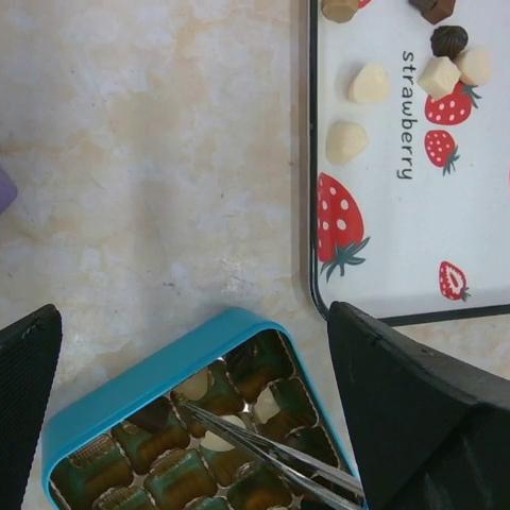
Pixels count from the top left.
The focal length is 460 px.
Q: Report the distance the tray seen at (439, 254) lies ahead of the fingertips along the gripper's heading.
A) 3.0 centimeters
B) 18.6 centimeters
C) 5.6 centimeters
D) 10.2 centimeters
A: B
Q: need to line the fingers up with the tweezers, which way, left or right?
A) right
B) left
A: A
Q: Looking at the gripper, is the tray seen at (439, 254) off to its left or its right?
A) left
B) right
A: B
